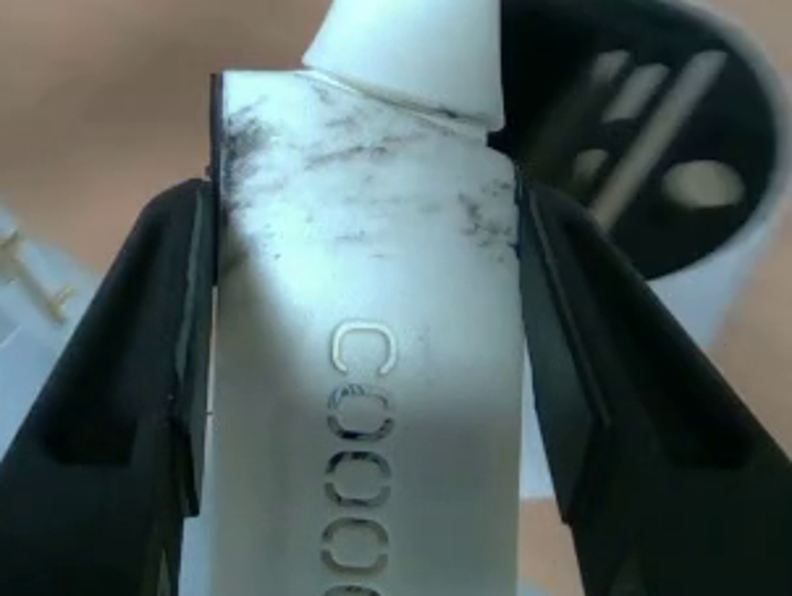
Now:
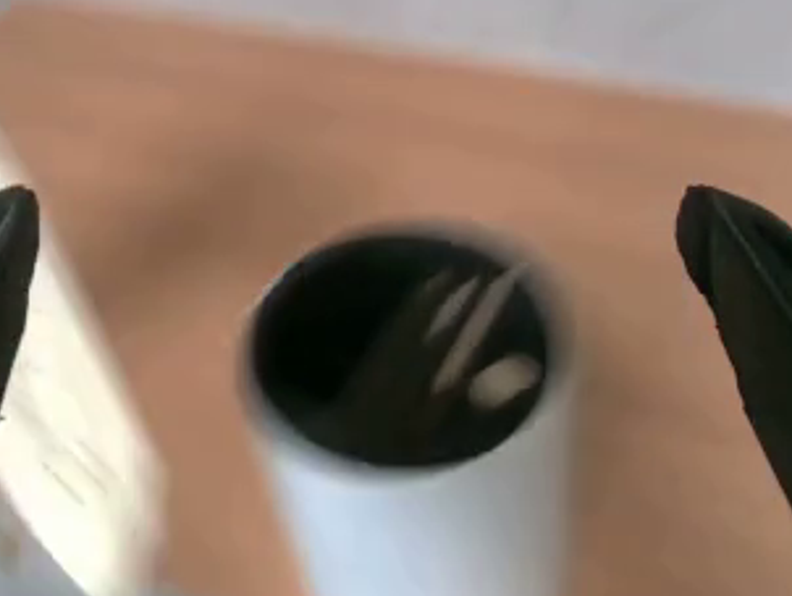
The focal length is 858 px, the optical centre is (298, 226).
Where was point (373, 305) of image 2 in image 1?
[538, 75]
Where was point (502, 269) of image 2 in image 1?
[703, 49]
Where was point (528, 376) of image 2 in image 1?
[733, 190]
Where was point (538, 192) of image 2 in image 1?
out of view
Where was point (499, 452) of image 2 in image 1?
[704, 268]
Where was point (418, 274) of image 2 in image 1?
[590, 45]
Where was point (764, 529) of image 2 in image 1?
out of view
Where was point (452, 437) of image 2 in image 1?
[636, 245]
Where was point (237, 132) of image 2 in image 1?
out of view
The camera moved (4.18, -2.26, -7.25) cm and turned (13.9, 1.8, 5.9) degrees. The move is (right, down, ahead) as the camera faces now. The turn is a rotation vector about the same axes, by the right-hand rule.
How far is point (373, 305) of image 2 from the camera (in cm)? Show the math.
Match in image 1: (538, 75)
Lens distortion: small
Without the rotation = (538, 75) rotated by (-13.9, -1.8, -5.9) degrees = (500, 263)
Disparity in x = 500 - 373 = 127 px
Pixels from centre = 500 - 298 = 202 px
Depth = (focal length × move right - pixels from centre × move ahead) / disparity = (858 × 4.18 - 202 × (-7.25)) / 127 = (3586.44 - (-1464.5)) / 127 = 5050.94 / 127 = 39.8 cm
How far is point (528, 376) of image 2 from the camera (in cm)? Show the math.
Match in image 1: (733, 190)
Lens distortion: small
Without the rotation = (733, 190) rotated by (-13.9, -1.8, -5.9) degrees = (710, 355)
Disparity in x = 710 - 528 = 182 px
Pixels from centre = 710 - 298 = 412 px
Depth = (focal length × move right - pixels from centre × move ahead) / disparity = (858 × 4.18 - 412 × (-7.25)) / 182 = (3586.44 - (-2987)) / 182 = 6573.44 / 182 = 36.1 cm
